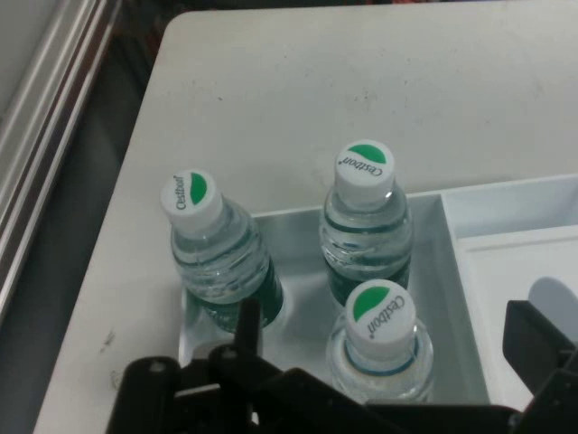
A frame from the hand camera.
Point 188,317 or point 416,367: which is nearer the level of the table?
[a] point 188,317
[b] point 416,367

a

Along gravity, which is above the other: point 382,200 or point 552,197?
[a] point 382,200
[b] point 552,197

a

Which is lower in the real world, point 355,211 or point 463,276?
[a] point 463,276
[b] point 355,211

a

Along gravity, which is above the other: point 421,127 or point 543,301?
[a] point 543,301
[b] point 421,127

a

